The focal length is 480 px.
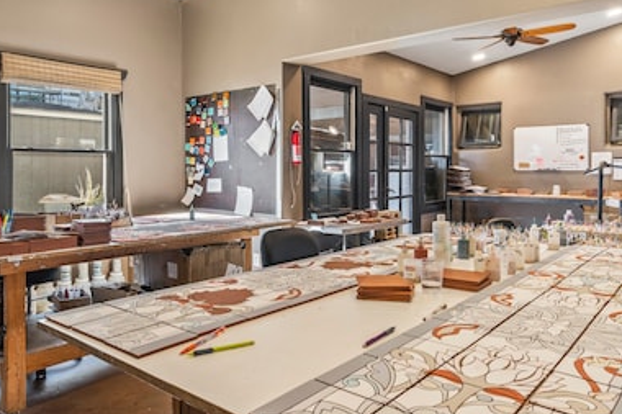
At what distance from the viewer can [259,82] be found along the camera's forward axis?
4428 millimetres

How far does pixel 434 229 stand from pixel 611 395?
3.78 feet

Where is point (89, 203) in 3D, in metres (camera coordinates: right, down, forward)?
(-1.65, -0.04, 3.52)

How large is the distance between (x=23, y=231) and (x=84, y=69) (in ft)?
7.26

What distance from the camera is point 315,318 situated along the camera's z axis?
1438mm

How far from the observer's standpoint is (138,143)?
187 inches

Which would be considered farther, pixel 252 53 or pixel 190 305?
pixel 252 53

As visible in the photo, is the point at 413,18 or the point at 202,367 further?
the point at 413,18

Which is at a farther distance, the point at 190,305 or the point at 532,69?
the point at 532,69

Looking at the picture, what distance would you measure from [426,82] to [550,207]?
2297 mm

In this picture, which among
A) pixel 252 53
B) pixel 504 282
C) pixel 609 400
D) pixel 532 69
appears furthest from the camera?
pixel 532 69

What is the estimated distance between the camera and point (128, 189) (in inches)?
185

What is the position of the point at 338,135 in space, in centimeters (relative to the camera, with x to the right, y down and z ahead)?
(28, -78, 503)

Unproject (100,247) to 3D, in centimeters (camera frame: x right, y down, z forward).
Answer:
(-113, 21, 258)

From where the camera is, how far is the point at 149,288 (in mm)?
3559

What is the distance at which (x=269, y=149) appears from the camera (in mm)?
4385

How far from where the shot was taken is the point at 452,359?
112 cm

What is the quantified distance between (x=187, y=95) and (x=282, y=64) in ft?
4.56

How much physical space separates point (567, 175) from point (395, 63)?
2.73m

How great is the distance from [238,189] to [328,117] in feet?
3.91

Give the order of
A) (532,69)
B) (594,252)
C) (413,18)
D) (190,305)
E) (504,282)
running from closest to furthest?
(190,305), (504,282), (594,252), (413,18), (532,69)

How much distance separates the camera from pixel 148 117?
4824 millimetres

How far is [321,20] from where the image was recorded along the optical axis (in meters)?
3.94
